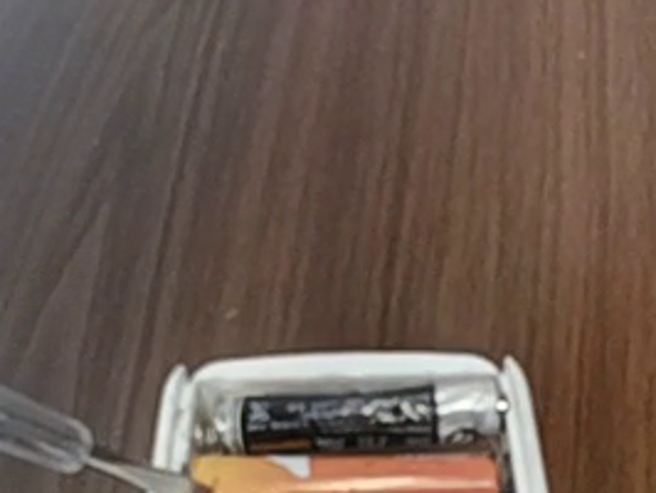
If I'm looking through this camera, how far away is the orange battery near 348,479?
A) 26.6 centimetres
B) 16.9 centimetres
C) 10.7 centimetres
C
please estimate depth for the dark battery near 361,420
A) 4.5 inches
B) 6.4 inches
A
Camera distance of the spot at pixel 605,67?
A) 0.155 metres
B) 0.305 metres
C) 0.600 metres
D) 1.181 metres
A
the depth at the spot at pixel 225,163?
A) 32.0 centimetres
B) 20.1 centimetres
B
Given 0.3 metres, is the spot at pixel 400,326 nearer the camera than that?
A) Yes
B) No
A
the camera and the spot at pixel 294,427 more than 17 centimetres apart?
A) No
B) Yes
A
